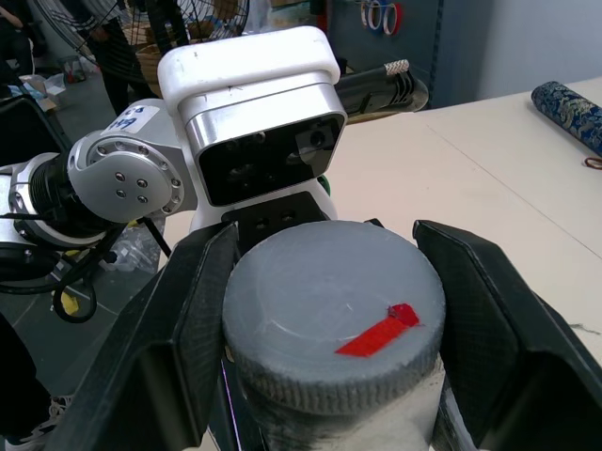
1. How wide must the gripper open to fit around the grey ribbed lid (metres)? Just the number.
0.043
